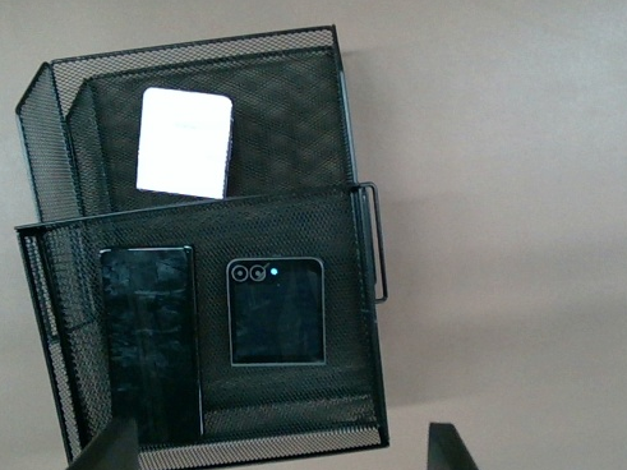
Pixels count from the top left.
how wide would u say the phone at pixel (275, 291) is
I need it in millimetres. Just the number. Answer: 70
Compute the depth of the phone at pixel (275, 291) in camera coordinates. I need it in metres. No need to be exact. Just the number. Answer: 0.36
